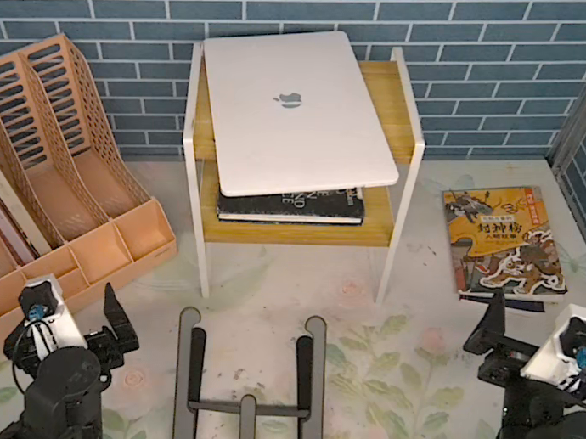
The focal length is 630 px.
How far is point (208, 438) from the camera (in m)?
0.880
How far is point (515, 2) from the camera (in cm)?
101.3
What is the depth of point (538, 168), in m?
1.241
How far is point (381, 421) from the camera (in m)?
0.903
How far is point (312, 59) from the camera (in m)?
0.879
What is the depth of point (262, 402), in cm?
91.6
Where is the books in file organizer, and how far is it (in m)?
(24, 244), 0.940 m
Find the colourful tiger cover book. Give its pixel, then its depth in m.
(504, 241), 1.084 m
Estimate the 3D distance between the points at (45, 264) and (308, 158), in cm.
46.2
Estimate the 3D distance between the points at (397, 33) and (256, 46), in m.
0.292
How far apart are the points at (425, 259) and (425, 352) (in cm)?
18.4
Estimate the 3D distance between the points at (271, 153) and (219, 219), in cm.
18.9
